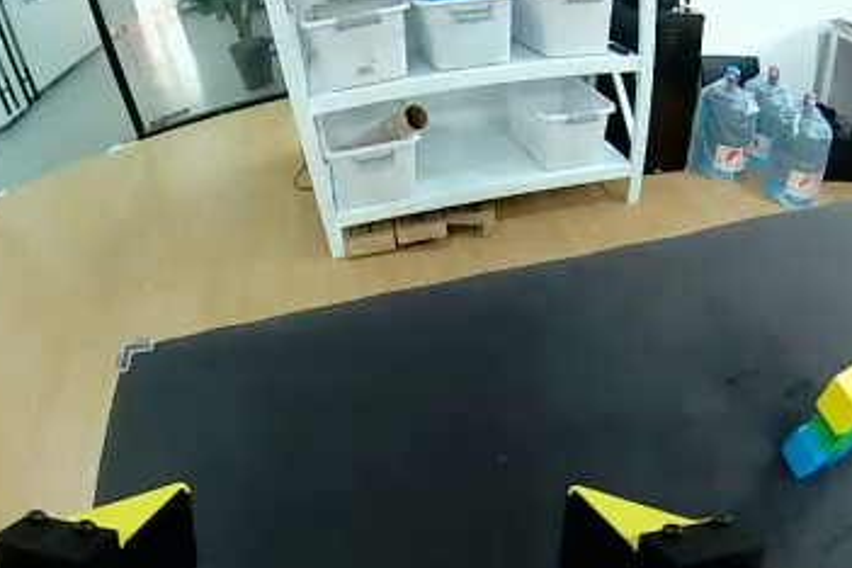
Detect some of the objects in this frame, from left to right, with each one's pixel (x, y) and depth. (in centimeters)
1. cardboard box: [379, 236]; 172.3 cm
2. white plastic bin: [382, 173]; 158.2 cm
3. cardboard box: [416, 229]; 169.9 cm
4. white plastic bin: [559, 125]; 151.2 cm
5. yellow block: [632, 520]; 8.5 cm
6. large water bottle: [722, 137]; 161.3 cm
7. large water bottle: [770, 95]; 150.0 cm

